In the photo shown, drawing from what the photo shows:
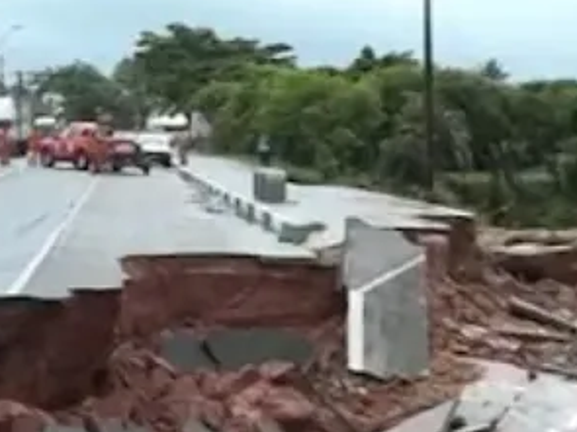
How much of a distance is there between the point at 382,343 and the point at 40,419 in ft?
13.2

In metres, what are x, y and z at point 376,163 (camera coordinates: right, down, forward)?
(2.83, -1.70, 60.51)

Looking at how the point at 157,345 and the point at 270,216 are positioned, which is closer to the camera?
the point at 157,345

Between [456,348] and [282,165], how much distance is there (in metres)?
45.4

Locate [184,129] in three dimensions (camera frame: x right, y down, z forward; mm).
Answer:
(-4344, -3618, 79445)

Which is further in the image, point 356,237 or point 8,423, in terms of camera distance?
point 356,237

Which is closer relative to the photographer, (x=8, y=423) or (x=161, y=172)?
(x=8, y=423)

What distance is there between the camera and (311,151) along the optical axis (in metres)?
64.3

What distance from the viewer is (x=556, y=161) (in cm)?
6249

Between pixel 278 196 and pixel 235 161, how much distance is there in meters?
39.9

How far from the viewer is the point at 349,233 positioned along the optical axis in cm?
1874

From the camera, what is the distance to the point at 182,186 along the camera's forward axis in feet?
146

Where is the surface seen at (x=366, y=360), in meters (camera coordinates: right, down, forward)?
(0.67, 1.23, 16.05)

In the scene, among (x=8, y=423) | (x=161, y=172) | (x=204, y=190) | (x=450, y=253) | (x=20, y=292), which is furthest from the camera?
(x=161, y=172)

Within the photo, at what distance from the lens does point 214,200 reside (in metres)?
35.0

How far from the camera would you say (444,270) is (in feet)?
74.2

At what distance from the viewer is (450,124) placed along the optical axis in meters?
61.6

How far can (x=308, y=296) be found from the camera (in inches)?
707

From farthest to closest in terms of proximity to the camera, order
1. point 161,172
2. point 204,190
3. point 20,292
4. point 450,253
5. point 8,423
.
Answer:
point 161,172 > point 204,190 > point 450,253 > point 20,292 > point 8,423

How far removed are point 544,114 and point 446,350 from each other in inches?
1862

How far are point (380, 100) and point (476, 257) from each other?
40920 mm

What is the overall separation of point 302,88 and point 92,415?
5661 cm

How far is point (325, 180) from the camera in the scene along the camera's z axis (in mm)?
55253
